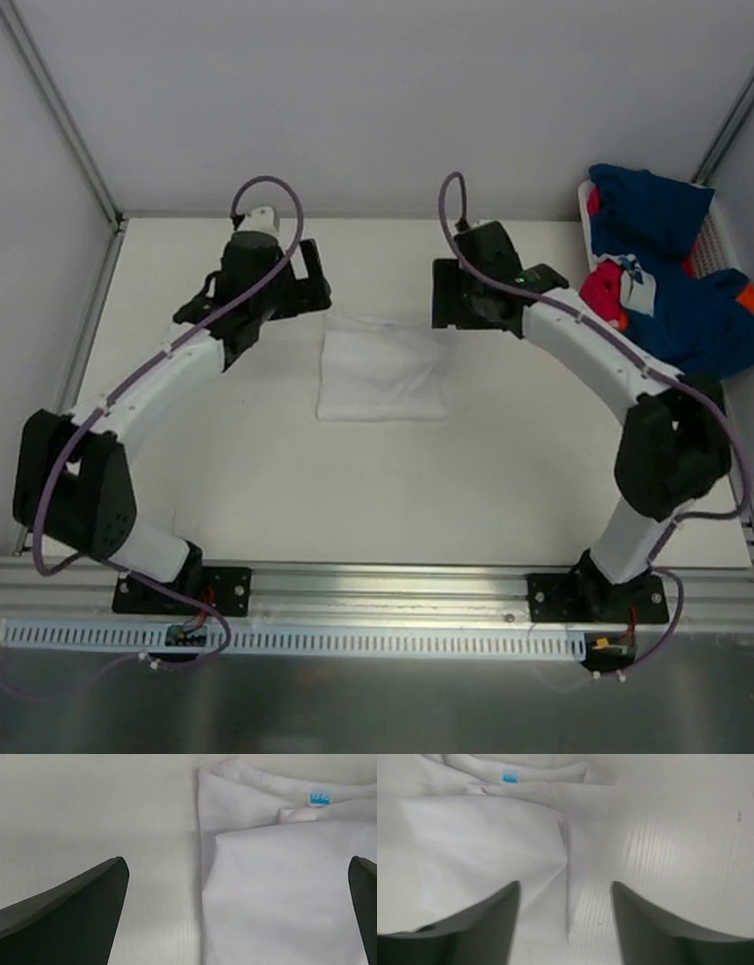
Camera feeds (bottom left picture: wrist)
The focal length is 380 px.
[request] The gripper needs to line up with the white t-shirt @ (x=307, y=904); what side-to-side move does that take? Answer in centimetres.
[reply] For the white t-shirt @ (x=307, y=904): 6.2 cm right.
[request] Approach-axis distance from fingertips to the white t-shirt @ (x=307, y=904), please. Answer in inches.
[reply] Still 3.2 in.
